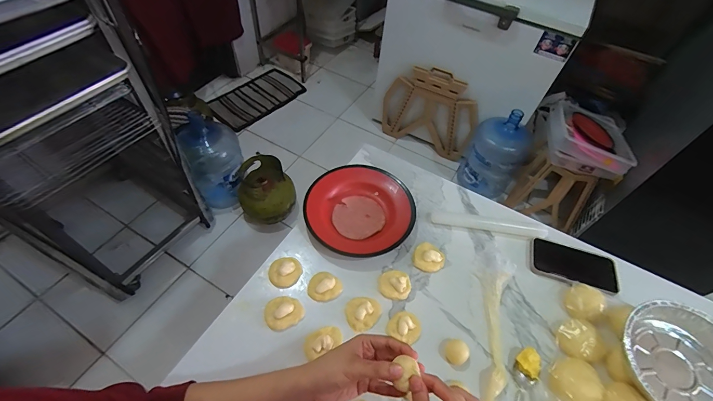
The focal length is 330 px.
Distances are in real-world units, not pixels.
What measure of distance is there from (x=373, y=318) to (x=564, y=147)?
1.23m

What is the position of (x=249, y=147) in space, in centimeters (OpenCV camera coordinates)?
(-60.4, -30.0, 184.5)

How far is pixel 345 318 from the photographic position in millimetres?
547

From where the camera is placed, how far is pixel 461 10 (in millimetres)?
1424

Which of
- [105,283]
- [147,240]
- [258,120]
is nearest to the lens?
[105,283]

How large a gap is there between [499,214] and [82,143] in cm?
109.4

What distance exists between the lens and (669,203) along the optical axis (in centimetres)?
142.1

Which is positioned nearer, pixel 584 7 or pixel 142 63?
pixel 142 63

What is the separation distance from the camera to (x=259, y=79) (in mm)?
2248

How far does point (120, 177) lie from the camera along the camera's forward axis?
158.9 centimetres

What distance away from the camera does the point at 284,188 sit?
146.4cm

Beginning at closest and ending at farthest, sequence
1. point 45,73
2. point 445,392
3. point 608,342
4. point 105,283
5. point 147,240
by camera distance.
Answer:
1. point 445,392
2. point 608,342
3. point 45,73
4. point 105,283
5. point 147,240

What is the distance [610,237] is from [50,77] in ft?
7.24

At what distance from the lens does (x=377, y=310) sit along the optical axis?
54.5cm

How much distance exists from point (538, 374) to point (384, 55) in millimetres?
1613

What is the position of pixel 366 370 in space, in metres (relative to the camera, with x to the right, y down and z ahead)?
(0.011, 0.179, 0.345)

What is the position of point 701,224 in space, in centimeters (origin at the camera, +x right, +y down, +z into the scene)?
(141.3, 9.9, 134.3)

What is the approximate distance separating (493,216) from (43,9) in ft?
3.26

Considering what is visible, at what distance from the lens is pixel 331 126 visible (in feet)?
6.70

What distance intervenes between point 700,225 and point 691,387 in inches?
50.70

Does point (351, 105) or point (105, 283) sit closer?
point (105, 283)

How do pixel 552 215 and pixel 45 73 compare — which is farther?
pixel 552 215

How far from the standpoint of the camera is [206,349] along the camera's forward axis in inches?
19.40
